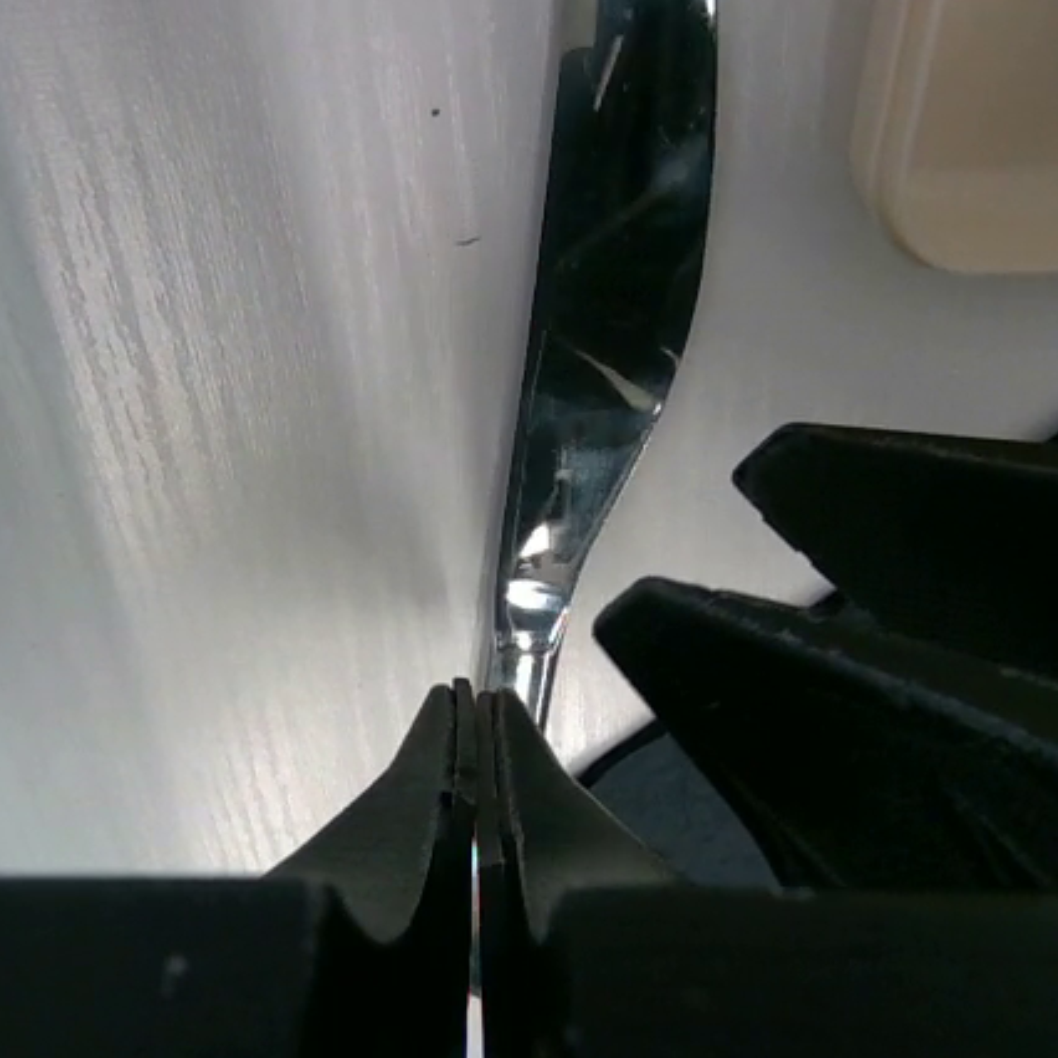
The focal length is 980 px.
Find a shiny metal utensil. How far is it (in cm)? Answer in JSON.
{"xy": [637, 68], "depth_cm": 11.5}
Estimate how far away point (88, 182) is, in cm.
12.2
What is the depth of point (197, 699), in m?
0.175
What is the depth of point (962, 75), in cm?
11.8
